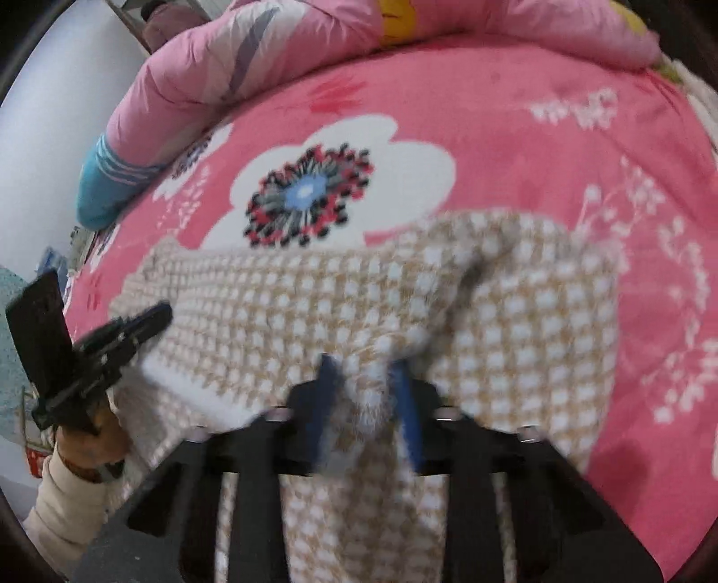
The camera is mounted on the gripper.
Which has the lower depth value, point (x=426, y=209) or point (x=328, y=182)?
[A] point (x=426, y=209) [B] point (x=328, y=182)
A
Give the depth of point (x=229, y=354) relative to the camera.
[A] 214 millimeters [B] 143 millimeters [C] 320 millimeters
B
is point (x=316, y=83) more distant from the lens than point (x=519, y=205)
[A] No [B] Yes
B
Which lies at a shorter distance from the camera: point (x=266, y=203) or point (x=480, y=274)?
[A] point (x=480, y=274) [B] point (x=266, y=203)
A
Estimate the real-world distance between point (x=316, y=83) and point (x=426, y=209).
[A] 359 millimeters [B] 693 millimeters
A
